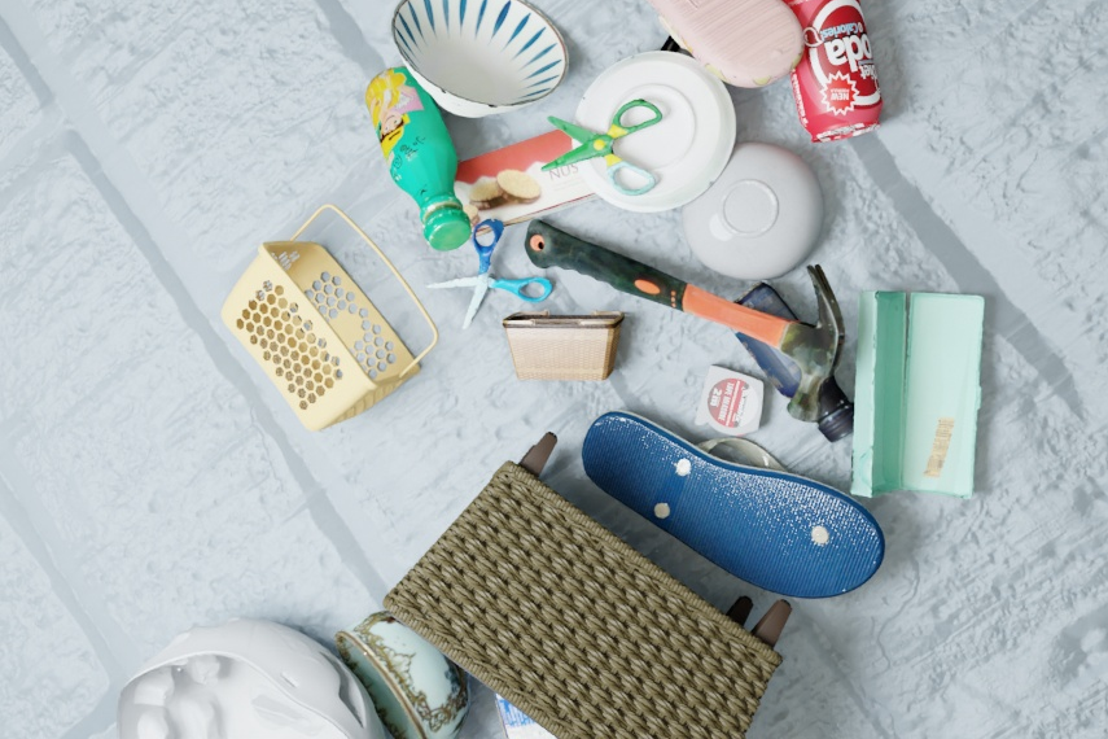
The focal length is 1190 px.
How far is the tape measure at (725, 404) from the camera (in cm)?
114.4
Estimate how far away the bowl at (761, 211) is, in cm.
111.7
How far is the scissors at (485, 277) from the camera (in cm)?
119.8
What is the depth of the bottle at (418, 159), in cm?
116.0
